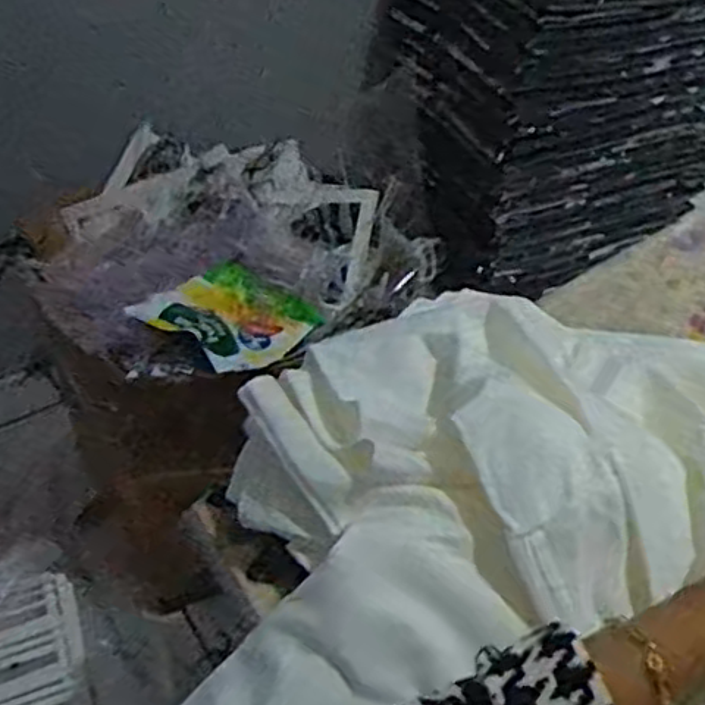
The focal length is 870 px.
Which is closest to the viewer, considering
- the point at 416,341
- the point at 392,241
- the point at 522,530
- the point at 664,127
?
the point at 522,530

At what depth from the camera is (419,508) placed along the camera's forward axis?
43.2cm

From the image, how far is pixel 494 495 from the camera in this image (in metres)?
0.418

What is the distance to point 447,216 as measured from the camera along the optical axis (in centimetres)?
96.9

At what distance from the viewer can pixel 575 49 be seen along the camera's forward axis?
92.3 centimetres

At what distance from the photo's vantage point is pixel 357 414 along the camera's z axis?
454 millimetres

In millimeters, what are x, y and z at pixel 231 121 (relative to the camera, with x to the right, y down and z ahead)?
(-139, -265, 993)

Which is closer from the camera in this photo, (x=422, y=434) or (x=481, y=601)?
(x=481, y=601)

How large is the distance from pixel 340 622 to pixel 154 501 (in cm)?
31.7

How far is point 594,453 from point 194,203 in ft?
1.605

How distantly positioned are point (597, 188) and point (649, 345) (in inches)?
22.65

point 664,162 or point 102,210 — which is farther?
point 664,162

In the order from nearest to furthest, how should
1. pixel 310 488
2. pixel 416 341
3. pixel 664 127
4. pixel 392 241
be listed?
pixel 310 488
pixel 416 341
pixel 392 241
pixel 664 127

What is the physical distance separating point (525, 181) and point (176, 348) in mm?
505

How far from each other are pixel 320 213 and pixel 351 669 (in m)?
0.459

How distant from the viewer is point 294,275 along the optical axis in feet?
2.492

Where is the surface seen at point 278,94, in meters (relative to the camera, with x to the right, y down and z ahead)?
(-0.089, -0.308, 1.034)

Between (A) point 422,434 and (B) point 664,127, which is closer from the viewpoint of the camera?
(A) point 422,434

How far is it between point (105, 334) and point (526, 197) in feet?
1.795

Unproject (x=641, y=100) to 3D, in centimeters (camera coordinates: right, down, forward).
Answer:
(33.0, -28.9, 99.9)

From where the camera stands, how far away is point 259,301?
0.748m

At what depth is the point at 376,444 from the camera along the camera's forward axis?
436 millimetres

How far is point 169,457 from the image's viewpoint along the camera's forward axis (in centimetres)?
67.8
